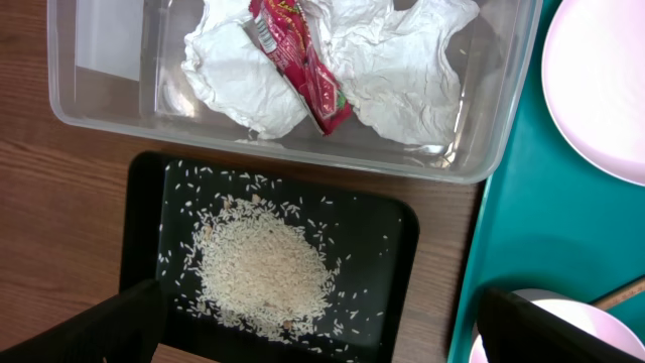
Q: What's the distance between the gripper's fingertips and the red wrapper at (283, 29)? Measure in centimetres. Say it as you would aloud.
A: Twenty-four centimetres
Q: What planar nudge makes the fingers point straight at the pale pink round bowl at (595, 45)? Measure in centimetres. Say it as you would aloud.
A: Right by twenty-one centimetres / up by six centimetres
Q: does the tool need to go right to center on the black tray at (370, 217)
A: Yes
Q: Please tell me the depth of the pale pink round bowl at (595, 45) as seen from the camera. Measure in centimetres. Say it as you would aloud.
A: Twenty-five centimetres
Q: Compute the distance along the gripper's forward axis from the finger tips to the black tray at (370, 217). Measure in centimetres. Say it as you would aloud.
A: Nineteen centimetres
